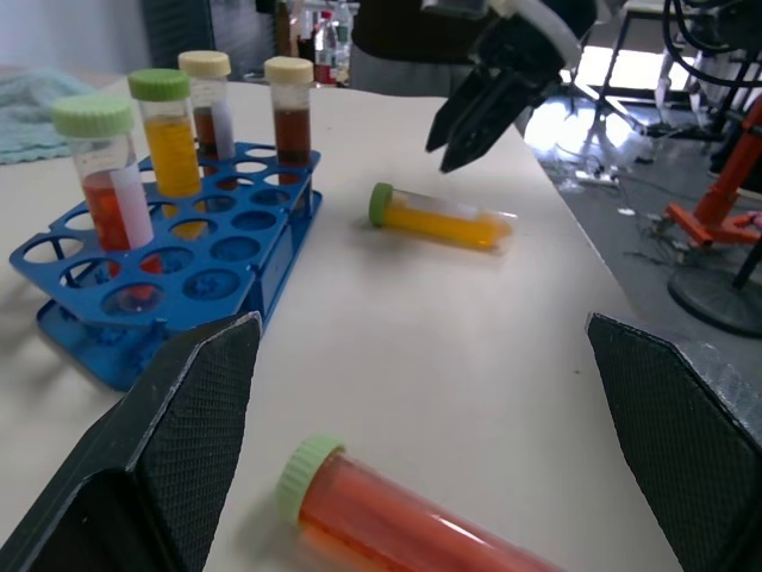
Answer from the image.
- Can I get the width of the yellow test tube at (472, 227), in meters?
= 0.031
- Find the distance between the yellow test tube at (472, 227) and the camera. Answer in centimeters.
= 36.8
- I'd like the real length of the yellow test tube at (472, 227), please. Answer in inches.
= 4.3
